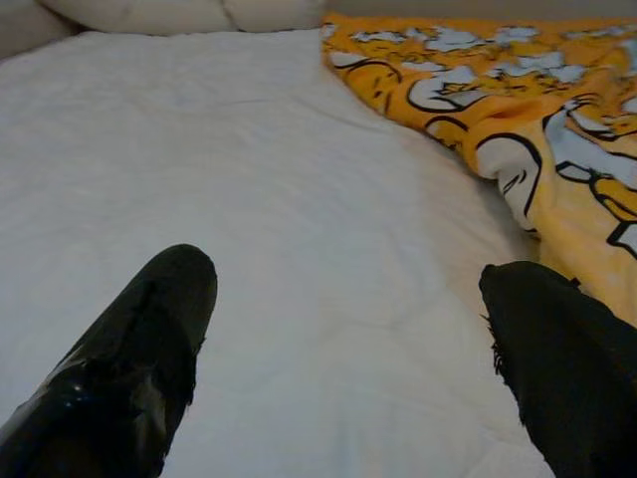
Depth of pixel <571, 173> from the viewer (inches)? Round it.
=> 13 in
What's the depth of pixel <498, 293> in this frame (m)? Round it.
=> 0.09 m
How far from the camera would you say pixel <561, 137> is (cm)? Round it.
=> 37 cm
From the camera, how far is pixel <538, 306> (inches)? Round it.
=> 3 in
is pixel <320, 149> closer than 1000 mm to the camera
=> yes
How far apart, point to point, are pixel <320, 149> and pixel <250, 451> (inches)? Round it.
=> 15 in
